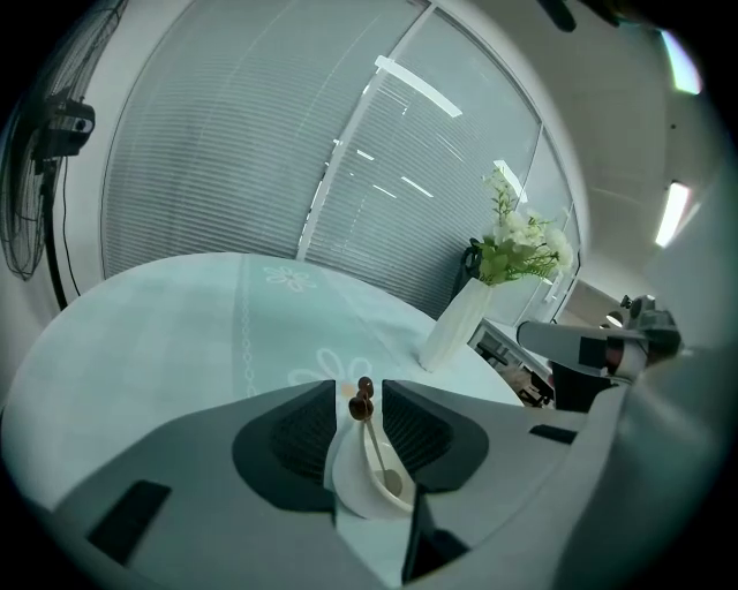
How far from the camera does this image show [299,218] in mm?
611

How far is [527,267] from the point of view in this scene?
0.233m

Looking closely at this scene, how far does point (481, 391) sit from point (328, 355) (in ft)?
1.236

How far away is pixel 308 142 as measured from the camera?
0.490 metres

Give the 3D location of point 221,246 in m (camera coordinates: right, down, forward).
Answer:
(-0.575, -0.197, 0.555)

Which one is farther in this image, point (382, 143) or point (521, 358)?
point (521, 358)

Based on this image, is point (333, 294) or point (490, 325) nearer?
point (333, 294)

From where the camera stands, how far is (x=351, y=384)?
9.33 inches

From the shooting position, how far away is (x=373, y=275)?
810mm

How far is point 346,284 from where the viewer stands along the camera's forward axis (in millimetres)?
625

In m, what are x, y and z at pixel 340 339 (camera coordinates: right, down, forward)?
(-0.052, 0.083, 0.323)

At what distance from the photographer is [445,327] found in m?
0.316

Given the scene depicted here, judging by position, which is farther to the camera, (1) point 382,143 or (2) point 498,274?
(1) point 382,143

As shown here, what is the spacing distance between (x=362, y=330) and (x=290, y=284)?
0.749 ft

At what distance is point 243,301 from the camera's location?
292 millimetres

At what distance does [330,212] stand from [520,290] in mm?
1792

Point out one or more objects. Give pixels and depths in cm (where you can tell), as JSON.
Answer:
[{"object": "cup", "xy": [360, 475]}, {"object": "vase", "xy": [456, 325], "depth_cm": 30.0}]

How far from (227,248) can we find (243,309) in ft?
1.606
